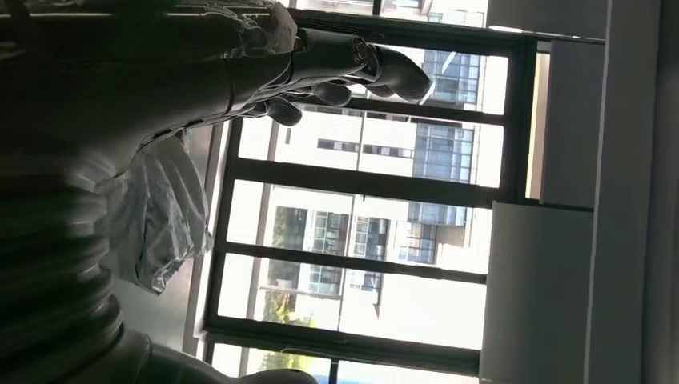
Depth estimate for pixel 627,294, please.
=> 154 cm
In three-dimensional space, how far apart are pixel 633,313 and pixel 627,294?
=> 8 cm
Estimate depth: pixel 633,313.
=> 153 cm
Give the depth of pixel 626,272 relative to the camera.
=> 155 cm
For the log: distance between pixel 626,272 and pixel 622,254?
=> 8 cm
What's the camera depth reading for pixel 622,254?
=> 157 cm
